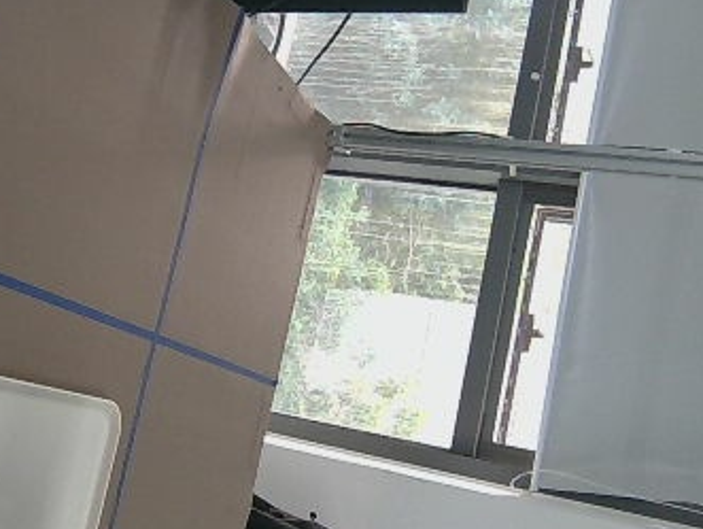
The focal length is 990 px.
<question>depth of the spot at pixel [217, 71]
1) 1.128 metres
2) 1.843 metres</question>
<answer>1)</answer>
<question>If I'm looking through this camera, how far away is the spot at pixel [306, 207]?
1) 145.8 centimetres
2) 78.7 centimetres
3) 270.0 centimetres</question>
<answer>1)</answer>
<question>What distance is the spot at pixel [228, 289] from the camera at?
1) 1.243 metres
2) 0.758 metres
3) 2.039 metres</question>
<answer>1)</answer>
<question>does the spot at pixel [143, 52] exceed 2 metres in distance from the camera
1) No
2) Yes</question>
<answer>1)</answer>
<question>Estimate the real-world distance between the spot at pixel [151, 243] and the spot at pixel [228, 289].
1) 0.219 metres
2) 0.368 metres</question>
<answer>1)</answer>
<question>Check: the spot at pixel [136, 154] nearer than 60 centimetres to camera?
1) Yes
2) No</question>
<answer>2)</answer>
